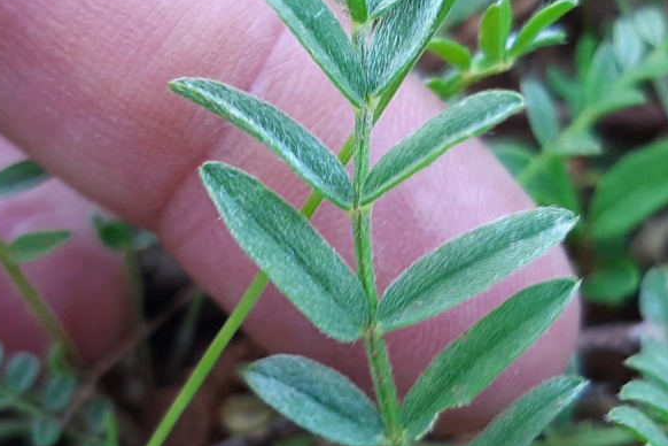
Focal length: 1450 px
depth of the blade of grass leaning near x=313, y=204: 4 inches
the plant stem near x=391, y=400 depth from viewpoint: 4 inches
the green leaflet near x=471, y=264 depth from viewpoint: 4 inches
